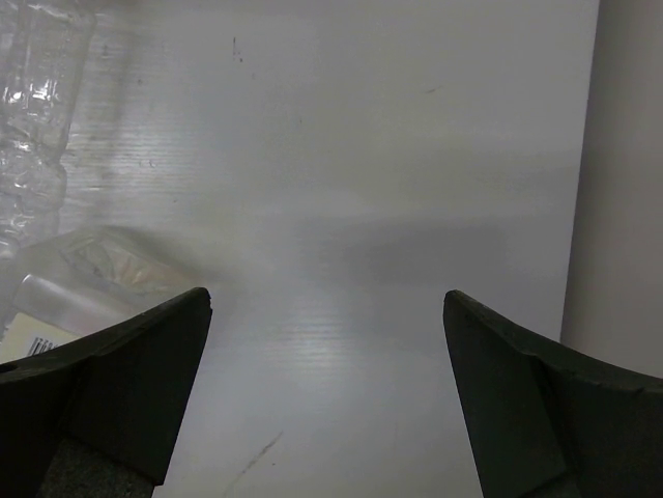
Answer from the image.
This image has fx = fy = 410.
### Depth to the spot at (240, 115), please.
approx. 24.1 centimeters

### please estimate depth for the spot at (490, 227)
approx. 28.1 centimeters

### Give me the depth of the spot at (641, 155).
approx. 26.2 centimeters

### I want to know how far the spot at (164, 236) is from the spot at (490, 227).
approx. 21.4 centimeters

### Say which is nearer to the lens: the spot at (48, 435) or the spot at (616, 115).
the spot at (48, 435)

